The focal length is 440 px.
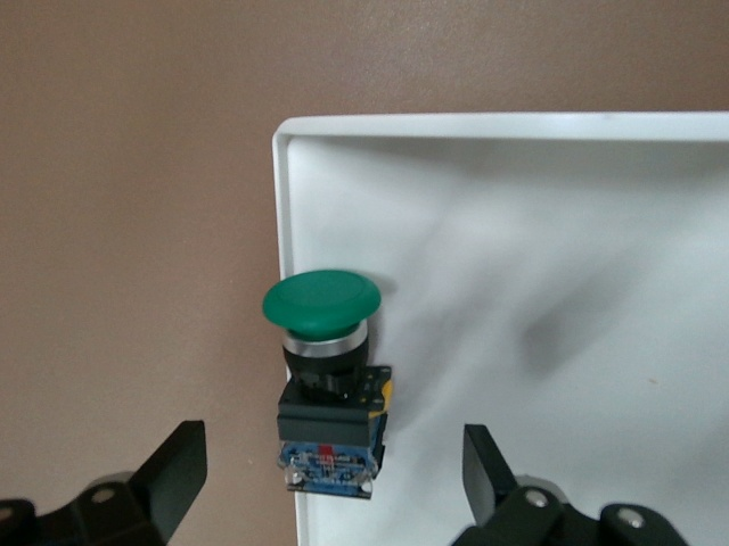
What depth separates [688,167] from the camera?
0.126 metres

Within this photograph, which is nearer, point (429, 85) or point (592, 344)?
point (592, 344)

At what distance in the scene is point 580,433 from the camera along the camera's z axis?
0.166 meters

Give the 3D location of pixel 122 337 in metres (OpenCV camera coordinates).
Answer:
(-0.155, 0.040, 0.277)

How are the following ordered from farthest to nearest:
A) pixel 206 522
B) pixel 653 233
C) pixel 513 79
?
pixel 206 522, pixel 513 79, pixel 653 233

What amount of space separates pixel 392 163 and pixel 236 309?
151mm

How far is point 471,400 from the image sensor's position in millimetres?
172

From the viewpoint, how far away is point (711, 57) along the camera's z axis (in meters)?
0.181

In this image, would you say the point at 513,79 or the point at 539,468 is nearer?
the point at 539,468

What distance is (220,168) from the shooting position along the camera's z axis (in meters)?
0.231

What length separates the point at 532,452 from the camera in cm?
17.3

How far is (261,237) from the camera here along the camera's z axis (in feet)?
0.786

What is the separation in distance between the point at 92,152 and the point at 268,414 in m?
0.182

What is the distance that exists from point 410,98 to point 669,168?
11.6cm

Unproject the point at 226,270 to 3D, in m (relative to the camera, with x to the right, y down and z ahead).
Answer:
(-0.080, -0.003, 0.249)

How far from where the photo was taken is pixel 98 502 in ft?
0.336

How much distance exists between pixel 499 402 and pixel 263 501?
0.208m

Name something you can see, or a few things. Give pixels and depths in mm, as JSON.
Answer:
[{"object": "button", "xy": [327, 385], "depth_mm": 150}]
